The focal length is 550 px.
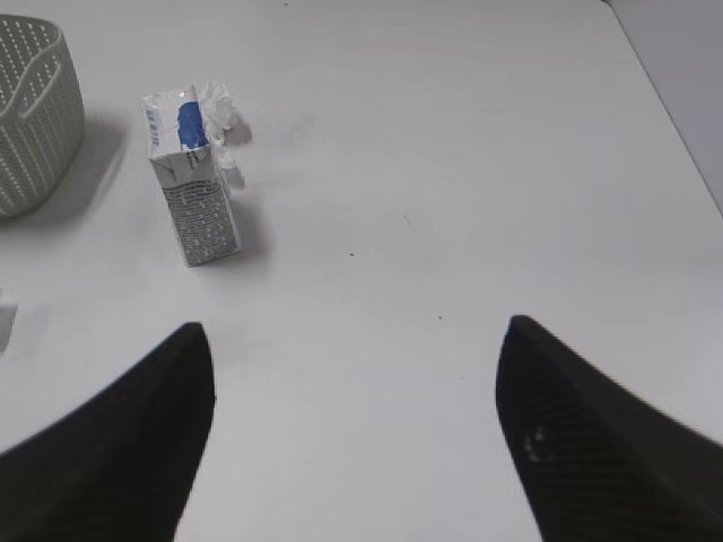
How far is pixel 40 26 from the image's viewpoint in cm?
41.0

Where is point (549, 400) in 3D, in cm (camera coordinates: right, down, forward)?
(3.1, 2.5, 9.4)

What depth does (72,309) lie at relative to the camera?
0.371 m

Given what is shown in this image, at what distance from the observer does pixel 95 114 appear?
50.0 centimetres

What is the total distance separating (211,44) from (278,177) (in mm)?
212

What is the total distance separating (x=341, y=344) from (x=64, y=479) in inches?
11.22

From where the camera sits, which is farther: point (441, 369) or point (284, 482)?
point (441, 369)

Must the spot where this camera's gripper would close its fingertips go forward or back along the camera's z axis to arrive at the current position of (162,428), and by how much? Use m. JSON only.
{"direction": "back", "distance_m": 0.027}

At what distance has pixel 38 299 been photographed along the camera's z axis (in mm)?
377

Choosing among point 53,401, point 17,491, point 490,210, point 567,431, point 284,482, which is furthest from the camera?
point 490,210

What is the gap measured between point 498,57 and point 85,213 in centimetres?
39.6

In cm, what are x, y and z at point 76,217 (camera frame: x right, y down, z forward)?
(-21.8, -2.5, 42.3)

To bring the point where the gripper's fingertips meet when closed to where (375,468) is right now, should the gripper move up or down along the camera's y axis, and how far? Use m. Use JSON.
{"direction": "down", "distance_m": 0.093}

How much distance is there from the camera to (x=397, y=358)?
34.3 centimetres

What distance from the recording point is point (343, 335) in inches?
13.93

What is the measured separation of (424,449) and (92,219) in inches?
11.65

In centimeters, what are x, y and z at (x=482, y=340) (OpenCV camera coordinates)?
(7.5, 5.7, 35.0)

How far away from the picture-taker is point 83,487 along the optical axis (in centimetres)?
6.8

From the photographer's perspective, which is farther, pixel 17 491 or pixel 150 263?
pixel 150 263

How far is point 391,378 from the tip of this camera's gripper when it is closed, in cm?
22.1

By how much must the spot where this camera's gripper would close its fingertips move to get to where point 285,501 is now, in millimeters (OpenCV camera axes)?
(-40, 106, 171)

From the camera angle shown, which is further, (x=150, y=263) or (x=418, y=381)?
(x=150, y=263)

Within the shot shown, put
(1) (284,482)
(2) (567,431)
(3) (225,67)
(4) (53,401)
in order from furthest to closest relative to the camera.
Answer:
(3) (225,67) > (4) (53,401) > (1) (284,482) > (2) (567,431)

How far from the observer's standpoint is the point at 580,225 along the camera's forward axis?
1.336 ft

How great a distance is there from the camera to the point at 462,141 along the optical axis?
467 millimetres

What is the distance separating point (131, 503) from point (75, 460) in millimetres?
15

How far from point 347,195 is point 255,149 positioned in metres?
0.096
